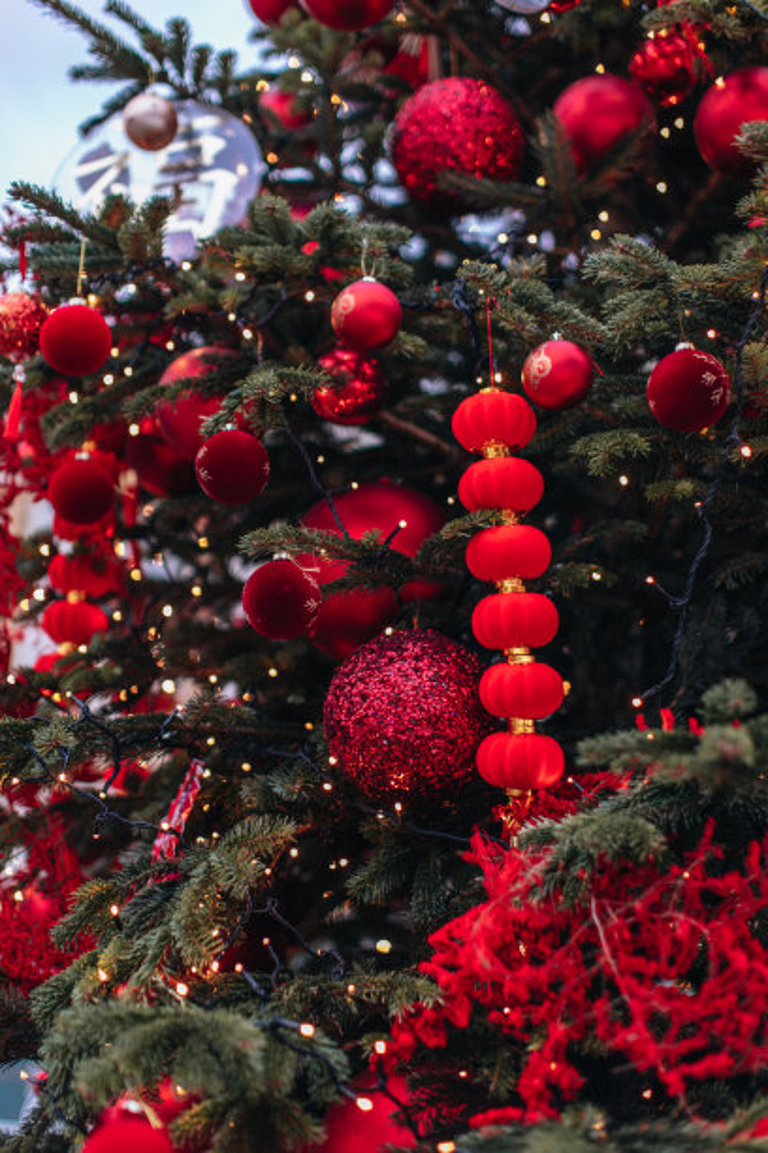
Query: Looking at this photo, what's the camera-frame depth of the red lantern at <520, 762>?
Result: 1102 millimetres
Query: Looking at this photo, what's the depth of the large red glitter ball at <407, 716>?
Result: 1125 millimetres
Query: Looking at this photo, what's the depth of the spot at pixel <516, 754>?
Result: 1104 millimetres
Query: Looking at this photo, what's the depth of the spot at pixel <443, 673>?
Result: 1150 millimetres
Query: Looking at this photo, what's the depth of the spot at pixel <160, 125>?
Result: 1464 millimetres
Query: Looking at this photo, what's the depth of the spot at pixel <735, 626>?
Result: 1329 millimetres
